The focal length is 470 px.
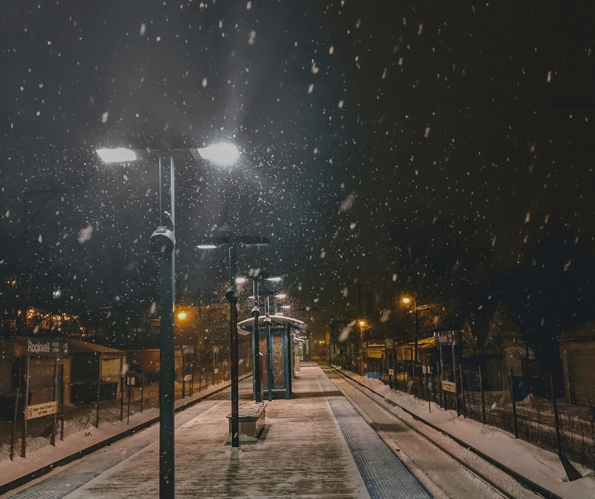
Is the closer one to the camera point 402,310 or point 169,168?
point 169,168

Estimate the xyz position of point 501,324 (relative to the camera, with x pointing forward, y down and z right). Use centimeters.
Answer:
(2795, 445, 1207)

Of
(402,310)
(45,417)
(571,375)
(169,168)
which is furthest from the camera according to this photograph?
(402,310)

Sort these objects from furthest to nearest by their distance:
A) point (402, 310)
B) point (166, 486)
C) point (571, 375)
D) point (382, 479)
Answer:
point (402, 310), point (571, 375), point (382, 479), point (166, 486)

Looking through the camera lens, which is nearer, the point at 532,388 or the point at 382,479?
the point at 382,479

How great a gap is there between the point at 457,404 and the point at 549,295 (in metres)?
14.1

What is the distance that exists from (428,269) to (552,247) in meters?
16.6

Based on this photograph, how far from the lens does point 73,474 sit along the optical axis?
981 centimetres

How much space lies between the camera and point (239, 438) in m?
12.0

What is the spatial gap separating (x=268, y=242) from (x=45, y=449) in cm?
777

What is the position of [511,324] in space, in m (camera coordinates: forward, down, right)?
(26.62, 4.24, 12.07)

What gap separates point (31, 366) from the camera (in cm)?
1980

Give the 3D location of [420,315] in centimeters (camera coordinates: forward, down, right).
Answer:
(4409, 613, 1152)

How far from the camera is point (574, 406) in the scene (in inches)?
762

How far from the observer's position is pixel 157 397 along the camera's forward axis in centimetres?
2608

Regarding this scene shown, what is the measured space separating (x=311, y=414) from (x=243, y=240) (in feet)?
26.0

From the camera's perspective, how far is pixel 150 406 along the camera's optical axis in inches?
861

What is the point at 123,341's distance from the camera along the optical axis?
148 feet

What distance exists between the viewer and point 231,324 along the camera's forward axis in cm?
1209

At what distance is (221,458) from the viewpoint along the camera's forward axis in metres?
10.4

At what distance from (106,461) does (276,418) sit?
23.1 ft

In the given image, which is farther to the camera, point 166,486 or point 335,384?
point 335,384

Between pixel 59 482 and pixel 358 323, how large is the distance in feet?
216
